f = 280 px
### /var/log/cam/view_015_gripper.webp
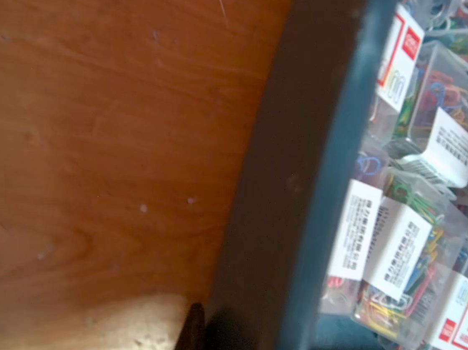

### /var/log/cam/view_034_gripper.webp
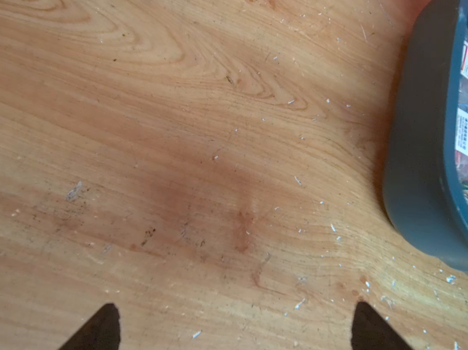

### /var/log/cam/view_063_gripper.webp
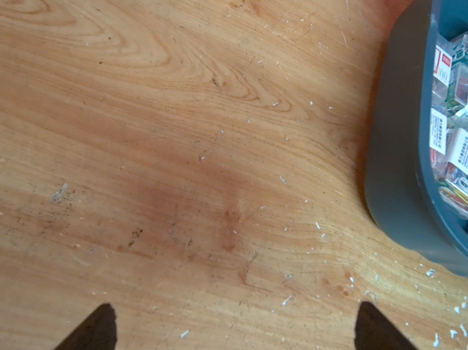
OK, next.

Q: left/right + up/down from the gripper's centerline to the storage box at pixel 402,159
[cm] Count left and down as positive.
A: [-10.1, -1.1]
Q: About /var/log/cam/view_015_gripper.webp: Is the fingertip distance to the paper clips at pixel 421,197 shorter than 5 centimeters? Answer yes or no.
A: no
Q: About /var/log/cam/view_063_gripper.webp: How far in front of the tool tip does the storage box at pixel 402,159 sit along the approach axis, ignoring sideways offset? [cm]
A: 8.9
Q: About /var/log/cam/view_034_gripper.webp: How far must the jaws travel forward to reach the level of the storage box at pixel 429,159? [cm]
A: 7.9
